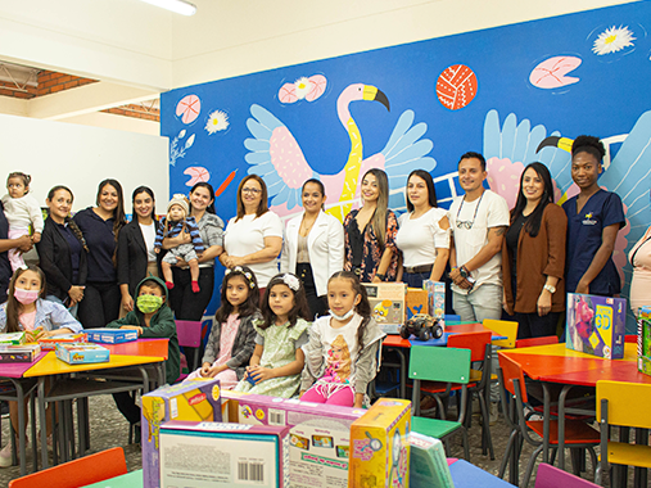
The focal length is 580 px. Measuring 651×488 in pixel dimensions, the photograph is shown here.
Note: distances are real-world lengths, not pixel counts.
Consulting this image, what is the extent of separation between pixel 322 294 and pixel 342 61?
258 cm

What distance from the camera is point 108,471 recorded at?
1.72 m

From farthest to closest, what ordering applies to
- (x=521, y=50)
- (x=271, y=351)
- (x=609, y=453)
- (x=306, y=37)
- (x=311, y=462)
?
(x=306, y=37)
(x=521, y=50)
(x=271, y=351)
(x=609, y=453)
(x=311, y=462)

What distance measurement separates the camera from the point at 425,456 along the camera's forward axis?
1.21m

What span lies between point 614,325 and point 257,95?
4.61 m

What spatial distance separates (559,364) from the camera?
2.89m

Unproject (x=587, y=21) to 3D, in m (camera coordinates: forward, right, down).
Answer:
(4.57, 2.05, -1.75)

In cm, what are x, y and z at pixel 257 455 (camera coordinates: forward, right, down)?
(111, -13, 41)

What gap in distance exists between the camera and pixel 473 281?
4.56 m

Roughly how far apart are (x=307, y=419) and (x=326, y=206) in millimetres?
4813

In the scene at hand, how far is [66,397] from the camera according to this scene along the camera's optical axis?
9.51ft

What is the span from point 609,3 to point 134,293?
4.52 meters

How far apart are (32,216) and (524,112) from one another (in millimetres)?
4331

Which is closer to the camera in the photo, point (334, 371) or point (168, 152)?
point (334, 371)

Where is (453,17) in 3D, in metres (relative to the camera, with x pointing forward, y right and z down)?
(5.22, 1.15, -2.04)

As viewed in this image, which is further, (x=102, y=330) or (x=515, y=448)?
(x=102, y=330)

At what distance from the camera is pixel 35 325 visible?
3651 mm

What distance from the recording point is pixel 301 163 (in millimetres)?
6149

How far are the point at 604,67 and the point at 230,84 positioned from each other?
3931 mm

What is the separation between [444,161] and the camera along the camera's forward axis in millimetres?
5227

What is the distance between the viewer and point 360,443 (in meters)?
1.09

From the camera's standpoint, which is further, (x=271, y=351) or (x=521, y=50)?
(x=521, y=50)

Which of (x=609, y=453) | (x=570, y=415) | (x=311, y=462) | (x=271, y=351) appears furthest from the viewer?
(x=271, y=351)
